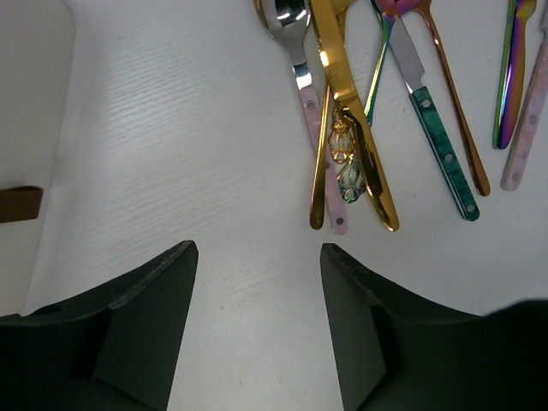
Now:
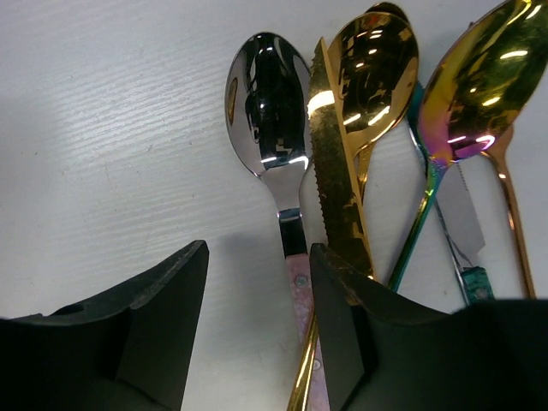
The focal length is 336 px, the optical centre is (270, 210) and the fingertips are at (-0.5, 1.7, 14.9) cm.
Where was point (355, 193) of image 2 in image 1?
[341, 45]
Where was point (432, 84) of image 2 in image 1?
out of view
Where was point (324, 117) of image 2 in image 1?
out of view
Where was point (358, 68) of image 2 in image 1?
out of view
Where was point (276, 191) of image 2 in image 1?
[288, 46]
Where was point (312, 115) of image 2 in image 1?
out of view
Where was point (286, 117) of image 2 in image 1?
out of view
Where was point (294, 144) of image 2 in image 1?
[298, 4]
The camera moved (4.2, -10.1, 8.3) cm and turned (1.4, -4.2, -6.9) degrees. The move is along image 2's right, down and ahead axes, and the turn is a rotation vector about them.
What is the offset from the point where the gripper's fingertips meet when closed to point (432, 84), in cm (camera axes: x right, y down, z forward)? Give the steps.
Same point in image 1: out of view, so can't triangulate
Estimated depth ≈ 13.7 cm
Right of the camera = (x - centre x) · depth / focal length = (432 - 270) · 13.7 / 336 = 6.6 cm
Down from the camera = (y - centre y) · depth / focal length = (84 - 210) · 13.7 / 336 = -5.1 cm
Offset = (right, down, depth) - fingertips = (6.6, -5.1, 13.7) - (-0.5, 1.7, 14.9) = (7.1, -6.8, -1.2) cm
Is that point where the fingertips would close? no
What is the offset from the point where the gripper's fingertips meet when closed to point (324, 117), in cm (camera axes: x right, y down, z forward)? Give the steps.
Same point in image 1: out of view, so can't triangulate
Estimated depth ≈ 13.7 cm
Right of the camera = (x - centre x) · depth / focal length = (324 - 270) · 13.7 / 336 = 2.2 cm
Down from the camera = (y - centre y) · depth / focal length = (117 - 210) · 13.7 / 336 = -3.8 cm
Offset = (right, down, depth) - fingertips = (2.2, -3.8, 13.7) - (-0.5, 1.7, 14.9) = (2.7, -5.5, -1.2) cm
Is that point where the fingertips would close? no
